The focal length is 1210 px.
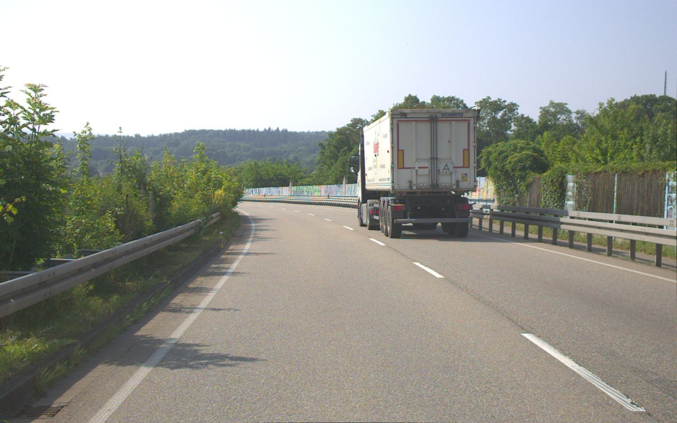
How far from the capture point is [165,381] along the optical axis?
31.8ft

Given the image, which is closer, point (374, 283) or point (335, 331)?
point (335, 331)

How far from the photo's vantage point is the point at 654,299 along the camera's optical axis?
53.7ft

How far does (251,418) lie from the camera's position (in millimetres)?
8238

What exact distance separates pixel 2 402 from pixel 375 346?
4477 millimetres

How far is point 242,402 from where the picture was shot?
8772 mm

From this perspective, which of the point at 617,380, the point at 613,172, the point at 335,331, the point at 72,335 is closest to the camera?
the point at 617,380

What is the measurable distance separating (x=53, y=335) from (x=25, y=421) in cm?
318

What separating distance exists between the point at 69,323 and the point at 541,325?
16.8 feet

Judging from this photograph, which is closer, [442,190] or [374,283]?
[374,283]

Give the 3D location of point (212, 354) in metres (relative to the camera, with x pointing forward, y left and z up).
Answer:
(11.23, 1.15, -1.36)

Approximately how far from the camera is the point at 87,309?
1378cm

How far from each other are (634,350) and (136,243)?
9.18m

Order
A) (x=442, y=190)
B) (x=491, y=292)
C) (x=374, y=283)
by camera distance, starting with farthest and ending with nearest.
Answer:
1. (x=442, y=190)
2. (x=374, y=283)
3. (x=491, y=292)

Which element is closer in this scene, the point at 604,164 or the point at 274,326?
the point at 274,326

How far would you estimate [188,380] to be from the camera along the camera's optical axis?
32.0 ft

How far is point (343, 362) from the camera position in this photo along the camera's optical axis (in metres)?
10.6

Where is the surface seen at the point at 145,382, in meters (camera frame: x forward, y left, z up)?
(9.69, 1.53, -1.40)

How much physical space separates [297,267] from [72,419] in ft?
48.7

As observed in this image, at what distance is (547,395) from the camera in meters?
9.02

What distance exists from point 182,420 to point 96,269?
6.36 m

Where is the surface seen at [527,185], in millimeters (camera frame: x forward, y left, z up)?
(52456, -8290, 932)

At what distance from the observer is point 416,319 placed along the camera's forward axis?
13961 millimetres
